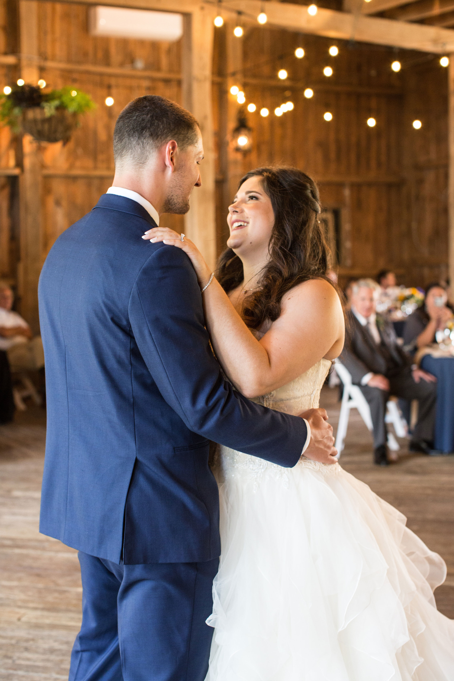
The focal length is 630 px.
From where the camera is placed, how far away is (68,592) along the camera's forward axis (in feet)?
9.53

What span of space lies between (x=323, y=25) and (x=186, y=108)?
1.81m

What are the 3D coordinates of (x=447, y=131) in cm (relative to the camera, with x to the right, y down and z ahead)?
(382, -362, 1085)

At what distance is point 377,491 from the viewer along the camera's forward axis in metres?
4.16

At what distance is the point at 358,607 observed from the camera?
1.61 m

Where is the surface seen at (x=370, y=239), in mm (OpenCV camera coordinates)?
(2567, -1809, 11180)

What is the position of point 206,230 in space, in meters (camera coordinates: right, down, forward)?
(-0.19, -1.00, 5.70)

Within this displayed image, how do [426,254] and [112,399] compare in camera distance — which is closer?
[112,399]

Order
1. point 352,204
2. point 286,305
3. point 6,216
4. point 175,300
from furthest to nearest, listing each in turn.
point 352,204 > point 6,216 > point 286,305 > point 175,300

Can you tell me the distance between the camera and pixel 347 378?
505 cm

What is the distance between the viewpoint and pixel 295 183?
1912mm

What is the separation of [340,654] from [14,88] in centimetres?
638

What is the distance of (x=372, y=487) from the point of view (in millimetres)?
4258

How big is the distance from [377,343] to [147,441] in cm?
413

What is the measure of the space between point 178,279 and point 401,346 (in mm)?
4929

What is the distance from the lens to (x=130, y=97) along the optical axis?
9.42 m

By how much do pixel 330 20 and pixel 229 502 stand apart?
6209 mm

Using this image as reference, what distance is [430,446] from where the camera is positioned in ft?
17.1

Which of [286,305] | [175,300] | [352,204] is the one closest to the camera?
[175,300]

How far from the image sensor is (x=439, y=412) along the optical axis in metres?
5.11

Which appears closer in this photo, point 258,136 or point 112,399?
point 112,399

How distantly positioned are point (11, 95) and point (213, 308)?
5.96m

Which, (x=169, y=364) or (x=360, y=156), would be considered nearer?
(x=169, y=364)
